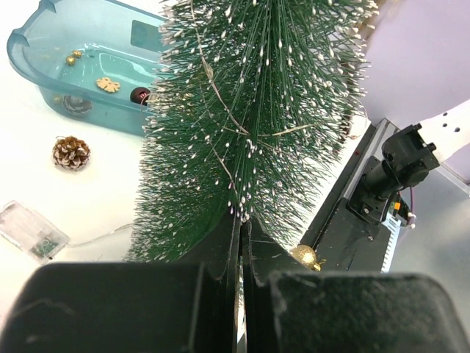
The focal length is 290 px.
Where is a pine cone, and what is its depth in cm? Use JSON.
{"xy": [70, 151], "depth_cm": 36.6}
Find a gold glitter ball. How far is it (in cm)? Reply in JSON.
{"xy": [70, 60], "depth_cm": 48.2}
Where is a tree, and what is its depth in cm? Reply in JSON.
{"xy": [253, 101], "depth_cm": 12.2}
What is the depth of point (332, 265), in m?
0.453
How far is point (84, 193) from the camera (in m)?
0.373
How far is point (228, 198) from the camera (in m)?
0.142
